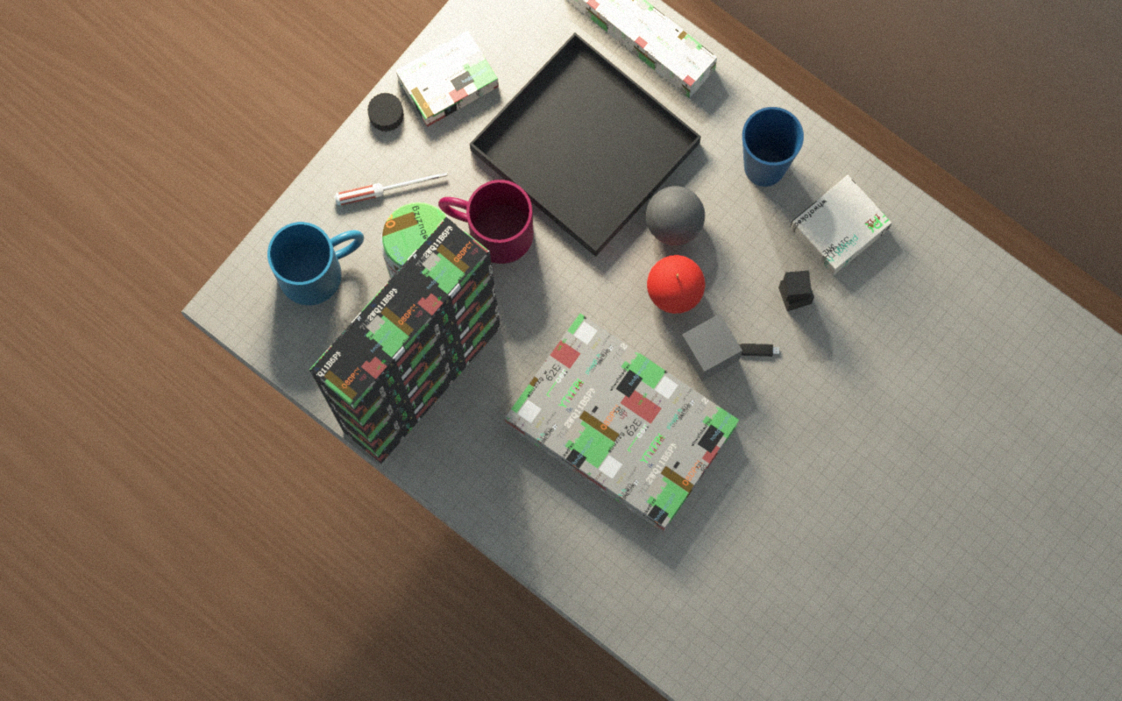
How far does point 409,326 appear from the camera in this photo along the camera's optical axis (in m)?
2.07

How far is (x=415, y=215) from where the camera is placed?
89.54 inches

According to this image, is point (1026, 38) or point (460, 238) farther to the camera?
point (1026, 38)

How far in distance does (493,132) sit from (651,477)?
0.45 m

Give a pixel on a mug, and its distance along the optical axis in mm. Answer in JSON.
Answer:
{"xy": [496, 218], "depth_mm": 2410}

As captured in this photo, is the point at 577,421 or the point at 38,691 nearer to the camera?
the point at 577,421

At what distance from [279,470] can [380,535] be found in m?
0.17

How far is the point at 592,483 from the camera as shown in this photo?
2334mm

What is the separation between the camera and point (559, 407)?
232.8 centimetres

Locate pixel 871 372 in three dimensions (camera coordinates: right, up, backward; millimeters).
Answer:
(348, -25, -2368)

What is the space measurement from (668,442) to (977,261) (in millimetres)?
416

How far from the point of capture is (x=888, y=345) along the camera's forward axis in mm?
2375

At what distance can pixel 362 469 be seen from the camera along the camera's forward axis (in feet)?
9.75

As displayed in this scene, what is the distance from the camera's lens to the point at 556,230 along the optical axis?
2410 millimetres

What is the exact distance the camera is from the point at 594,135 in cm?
243.4

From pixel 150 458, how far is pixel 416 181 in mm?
779

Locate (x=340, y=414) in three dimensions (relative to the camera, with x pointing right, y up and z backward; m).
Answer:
(-0.231, -0.067, -2.214)

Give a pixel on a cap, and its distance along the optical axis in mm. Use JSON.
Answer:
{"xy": [385, 111], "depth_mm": 2425}

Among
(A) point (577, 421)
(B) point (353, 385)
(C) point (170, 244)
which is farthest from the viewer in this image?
(C) point (170, 244)
